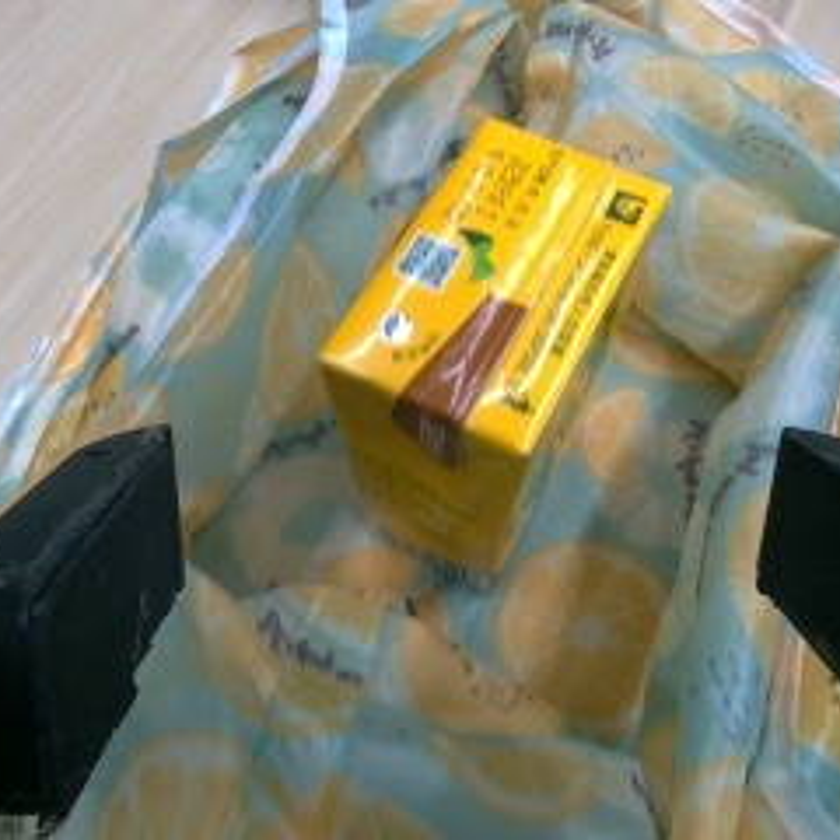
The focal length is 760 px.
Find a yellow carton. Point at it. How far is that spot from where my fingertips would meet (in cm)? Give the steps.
Where the fingertips would meet: pixel (471, 470), depth ≈ 11.4 cm
Yellow carton: pixel (463, 351), depth ≈ 13.0 cm
Forward = object depth - fingertip depth = 13.0 - 11.4 = 1.6 cm
Right of the fingertips ≈ 0.0 cm
Down from the fingertips ≈ -1.9 cm
Distance = √(forward² + right² + down²) = √(1.6² + 0.0² + (-1.9)²) = 2.5 cm
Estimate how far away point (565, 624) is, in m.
0.212
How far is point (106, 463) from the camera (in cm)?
8.4
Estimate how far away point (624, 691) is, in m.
0.205
